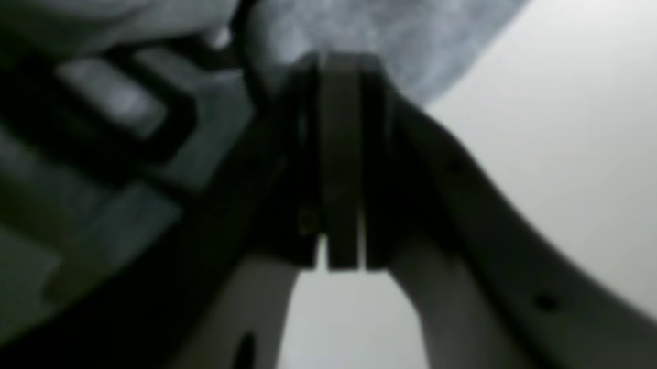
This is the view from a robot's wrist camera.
Check if point (81, 48) is closer to camera than point (48, 281). (Y/N)
Answer:
Y
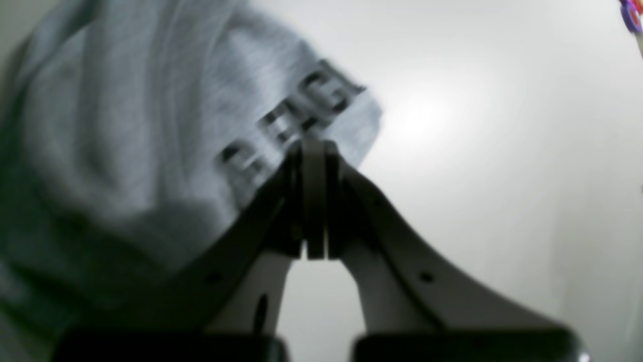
Check if point (625, 317) is closer to camera than point (341, 102). (Y/N)
Answer:
N
